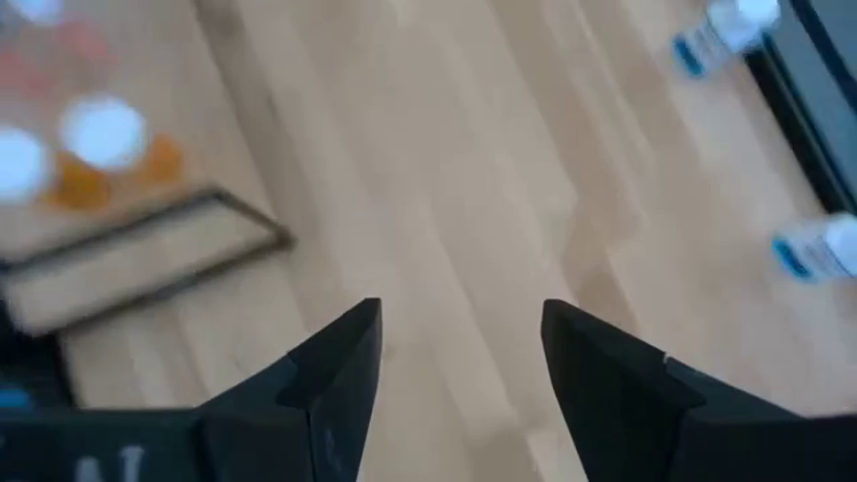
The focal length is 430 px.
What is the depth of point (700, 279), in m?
0.416
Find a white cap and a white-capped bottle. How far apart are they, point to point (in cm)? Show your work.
White cap: pixel (102, 127), depth ≈ 28.0 cm
White-capped bottle: pixel (813, 245), depth ≈ 39.4 cm
Offset across the image ≈ 57.7 cm
Depth offset = 39.4 − 28.0 = 11.4 cm
Total distance = √(offset across the image² + depth offset²) = √(57.7² + 11.4²) = 58.8 cm
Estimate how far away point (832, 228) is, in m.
0.379
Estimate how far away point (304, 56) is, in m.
0.416
